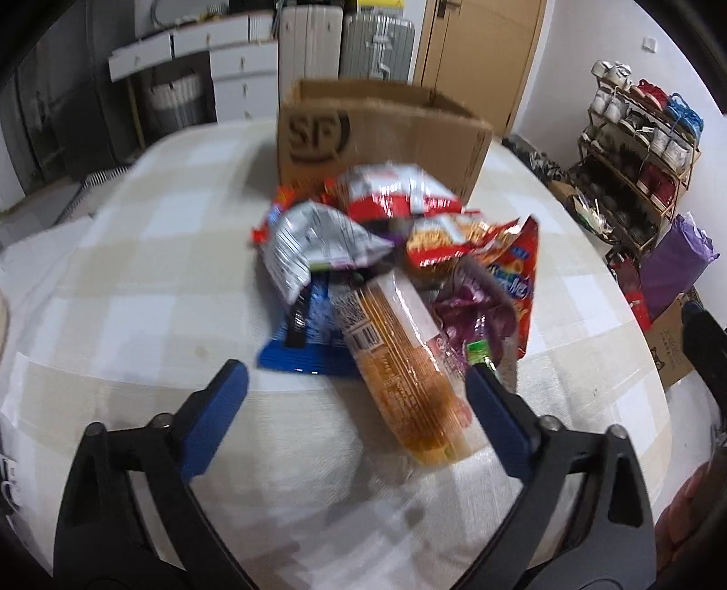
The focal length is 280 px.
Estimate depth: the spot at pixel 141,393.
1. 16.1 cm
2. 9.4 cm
1

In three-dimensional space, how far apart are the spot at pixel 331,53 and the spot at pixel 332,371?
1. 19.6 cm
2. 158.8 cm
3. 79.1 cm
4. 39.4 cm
2

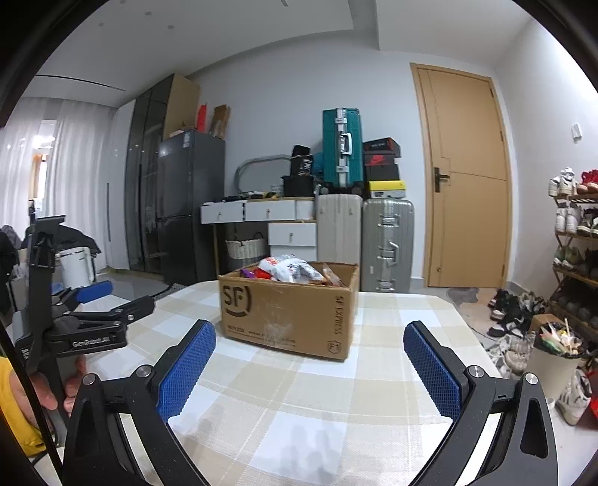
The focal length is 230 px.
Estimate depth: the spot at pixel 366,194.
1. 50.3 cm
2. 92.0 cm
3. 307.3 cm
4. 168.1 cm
4

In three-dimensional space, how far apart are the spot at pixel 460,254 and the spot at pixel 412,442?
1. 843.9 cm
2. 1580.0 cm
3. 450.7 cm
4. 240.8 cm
4

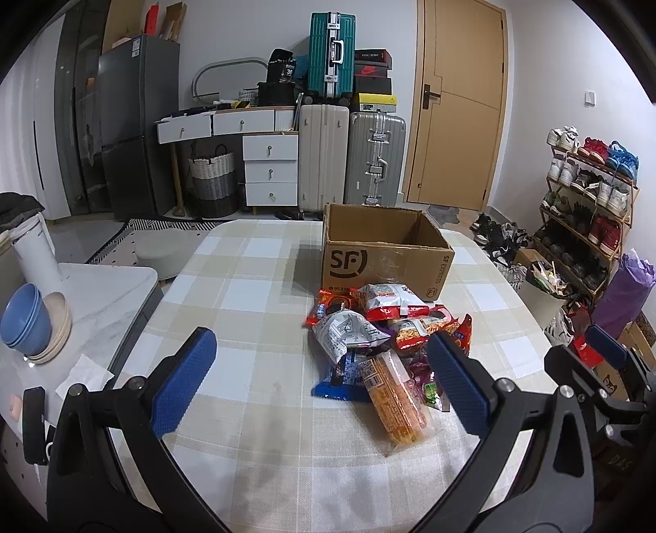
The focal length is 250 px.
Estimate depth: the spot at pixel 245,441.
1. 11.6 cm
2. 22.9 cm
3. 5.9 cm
2

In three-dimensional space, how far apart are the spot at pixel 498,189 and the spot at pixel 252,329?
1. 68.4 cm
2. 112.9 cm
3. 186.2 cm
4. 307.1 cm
4

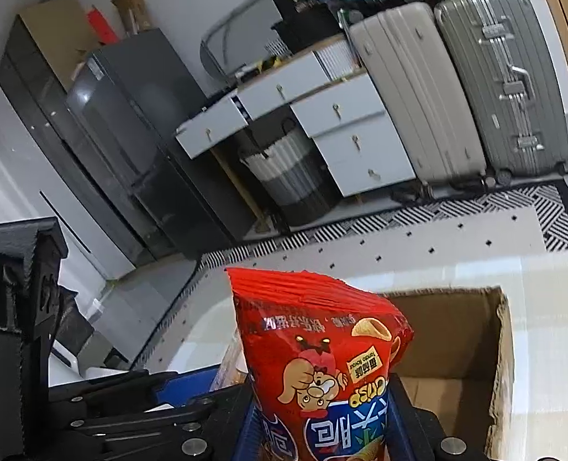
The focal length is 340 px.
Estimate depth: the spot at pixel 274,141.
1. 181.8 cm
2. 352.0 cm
1

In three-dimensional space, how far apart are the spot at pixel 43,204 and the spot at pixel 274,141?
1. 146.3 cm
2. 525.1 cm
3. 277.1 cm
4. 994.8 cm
3

